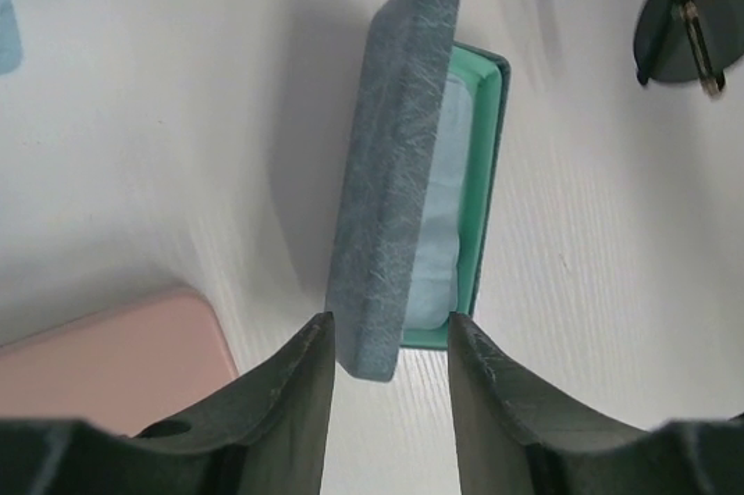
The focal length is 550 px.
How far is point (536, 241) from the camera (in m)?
0.328
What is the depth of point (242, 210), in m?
0.265
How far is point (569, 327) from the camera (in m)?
0.344
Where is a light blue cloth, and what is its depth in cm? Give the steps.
Pixel: (434, 280)
Endpoints: (428, 328), (466, 86)
Span in pixels = sqrt((466 - 428)**2 + (328 - 86)**2) = 245 px
Actual span ~ 13.7 cm
Distance = focal length * actual span / span in pixels = 550 * 13.7 / 245 = 30.8 cm
